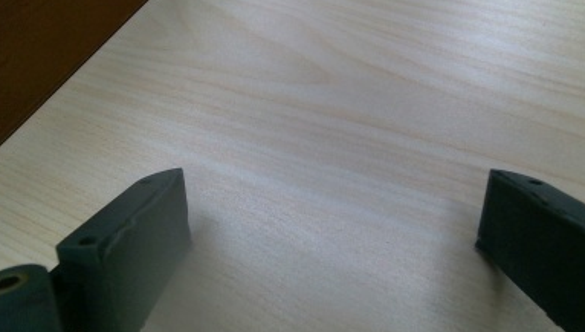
Question: Depth of the point at (349, 176) from the viewer? Measure in cm. Round it. Number only.
Answer: 11

Question: quick q: the point at (532, 196) farther from cam than the point at (225, 208)?
Answer: No.

Question: Along the viewing direction, how far away is the point at (284, 184)? Measure in cm. Round it. Number only.
Answer: 11

Question: camera to the point at (445, 178) distance pls
Measure in cm. Round it. Number only.
Answer: 11

Question: Are the camera and the point at (155, 309) separated by more than 3.7 centimeters?
Answer: Yes.

Question: How far away from the viewer does the point at (191, 302) sit? Measure in cm. Round it. Number only.
Answer: 9

